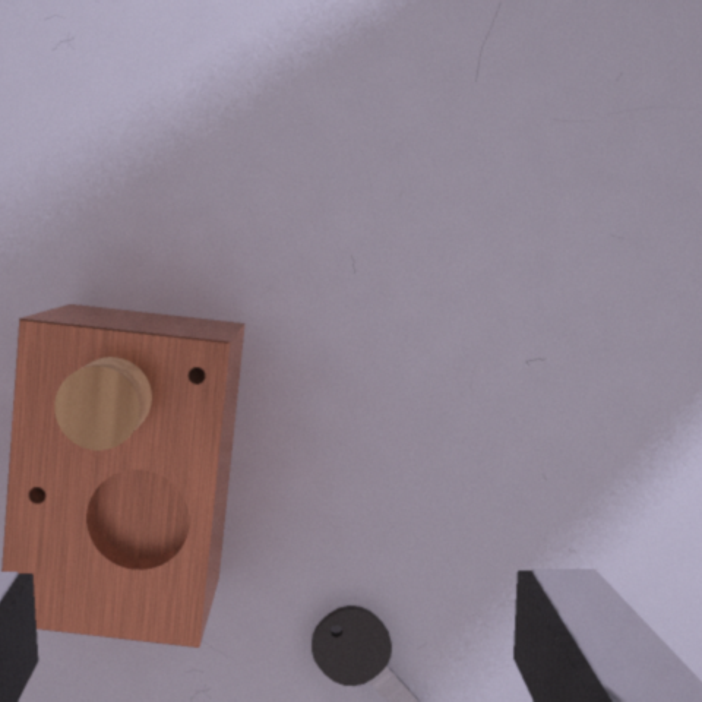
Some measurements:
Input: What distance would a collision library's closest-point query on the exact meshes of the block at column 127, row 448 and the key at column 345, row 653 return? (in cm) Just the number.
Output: 3.4
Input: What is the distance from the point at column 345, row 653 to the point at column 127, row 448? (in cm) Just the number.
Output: 10.5
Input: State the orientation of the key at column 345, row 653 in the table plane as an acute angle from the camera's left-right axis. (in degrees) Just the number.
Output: 49
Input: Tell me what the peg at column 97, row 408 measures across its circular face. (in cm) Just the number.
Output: 2.0
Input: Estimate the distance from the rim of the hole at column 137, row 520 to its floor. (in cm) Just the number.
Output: 0.9
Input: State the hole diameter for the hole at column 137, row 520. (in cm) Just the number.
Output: 2.7
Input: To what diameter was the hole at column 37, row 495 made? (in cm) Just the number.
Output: 0.5
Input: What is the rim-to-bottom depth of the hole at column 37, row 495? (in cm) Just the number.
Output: 0.7
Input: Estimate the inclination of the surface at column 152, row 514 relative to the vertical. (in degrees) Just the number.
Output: 90
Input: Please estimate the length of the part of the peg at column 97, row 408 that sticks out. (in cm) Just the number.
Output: 1.6
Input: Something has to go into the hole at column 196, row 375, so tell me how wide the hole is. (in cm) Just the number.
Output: 0.4
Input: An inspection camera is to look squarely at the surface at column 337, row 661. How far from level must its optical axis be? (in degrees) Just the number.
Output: 90
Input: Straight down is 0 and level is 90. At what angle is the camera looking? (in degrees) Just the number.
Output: 8
